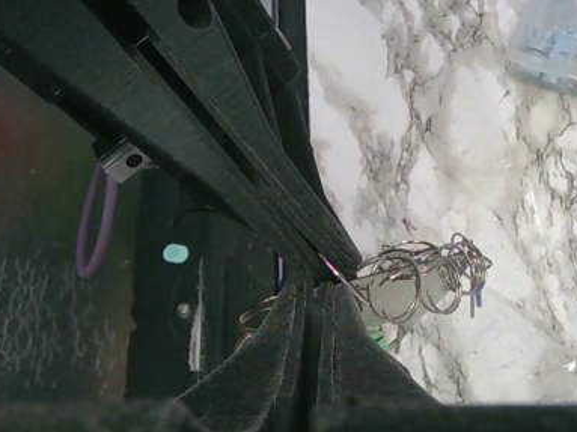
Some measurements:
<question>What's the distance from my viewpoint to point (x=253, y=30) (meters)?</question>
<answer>0.195 m</answer>
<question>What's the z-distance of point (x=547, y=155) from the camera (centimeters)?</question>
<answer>43.5 cm</answer>
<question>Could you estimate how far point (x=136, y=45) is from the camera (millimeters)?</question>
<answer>159 mm</answer>
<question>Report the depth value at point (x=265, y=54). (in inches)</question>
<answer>8.0 in</answer>
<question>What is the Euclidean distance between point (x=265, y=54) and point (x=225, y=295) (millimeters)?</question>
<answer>302 mm</answer>
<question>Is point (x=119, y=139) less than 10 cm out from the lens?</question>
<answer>no</answer>
